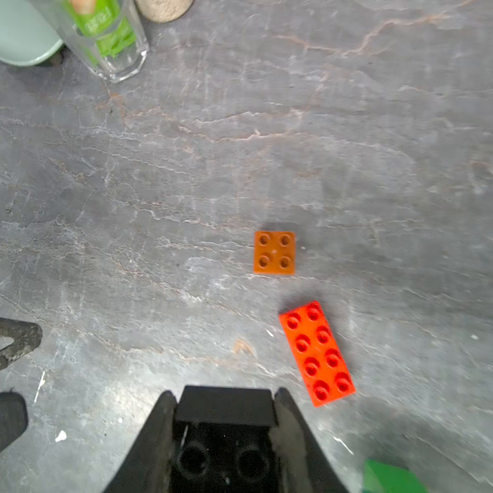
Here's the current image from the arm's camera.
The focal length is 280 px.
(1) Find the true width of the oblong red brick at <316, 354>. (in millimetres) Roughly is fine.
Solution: 32 mm
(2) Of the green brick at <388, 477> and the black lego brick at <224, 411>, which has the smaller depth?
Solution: The black lego brick
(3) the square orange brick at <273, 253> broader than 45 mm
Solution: No
